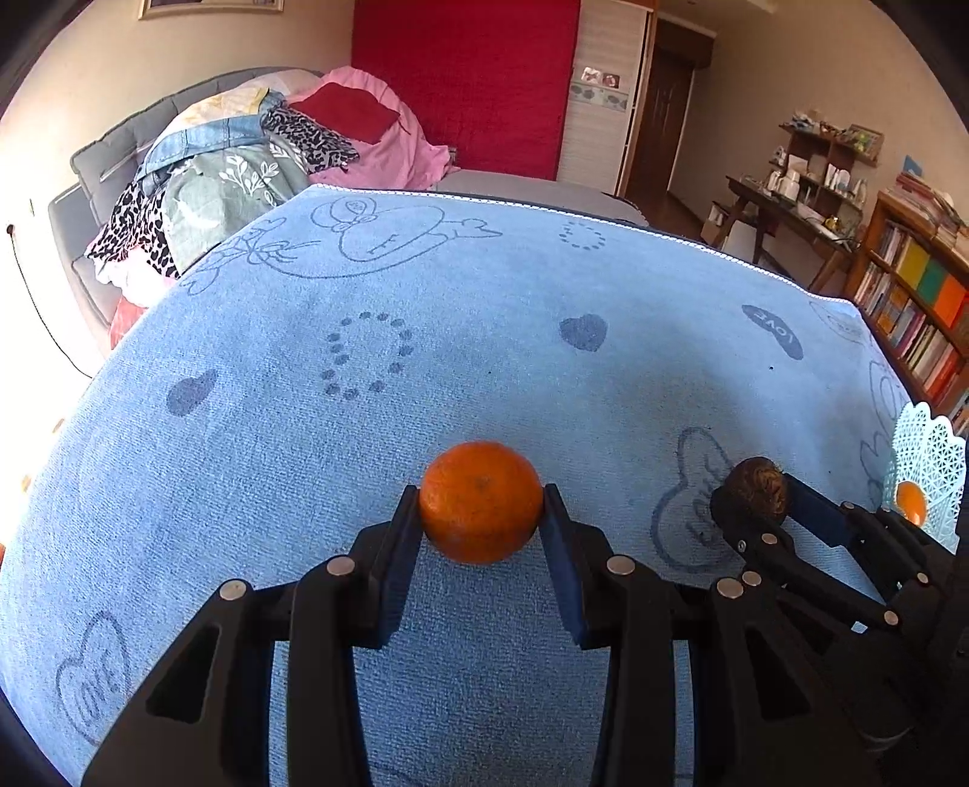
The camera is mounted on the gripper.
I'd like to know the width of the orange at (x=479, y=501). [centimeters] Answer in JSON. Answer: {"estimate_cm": 3.7}
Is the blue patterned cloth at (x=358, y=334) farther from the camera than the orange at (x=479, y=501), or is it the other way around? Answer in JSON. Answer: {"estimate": "blue patterned cloth"}
